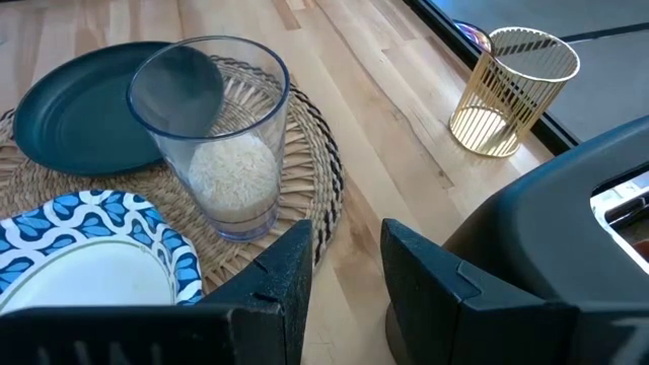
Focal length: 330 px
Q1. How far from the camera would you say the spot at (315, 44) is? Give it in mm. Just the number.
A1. 461

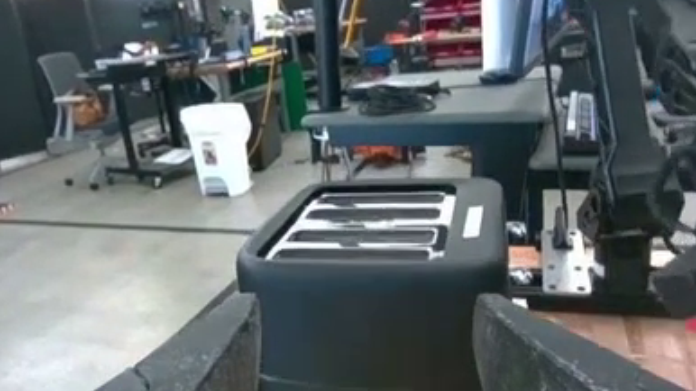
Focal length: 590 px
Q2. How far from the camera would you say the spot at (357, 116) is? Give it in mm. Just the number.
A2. 1122

